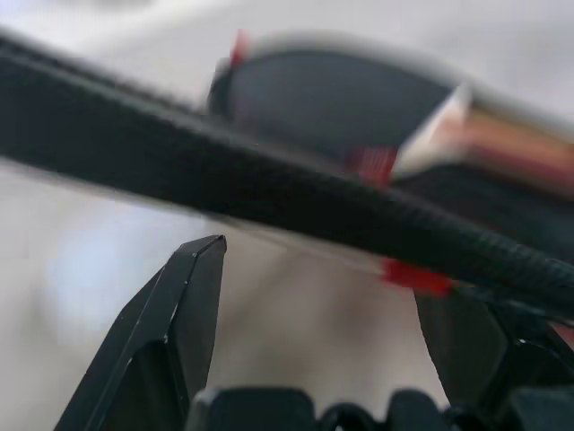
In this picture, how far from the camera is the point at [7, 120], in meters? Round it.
0.05 m
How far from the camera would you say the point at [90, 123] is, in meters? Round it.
0.05 m
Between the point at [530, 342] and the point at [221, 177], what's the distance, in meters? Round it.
0.06 m
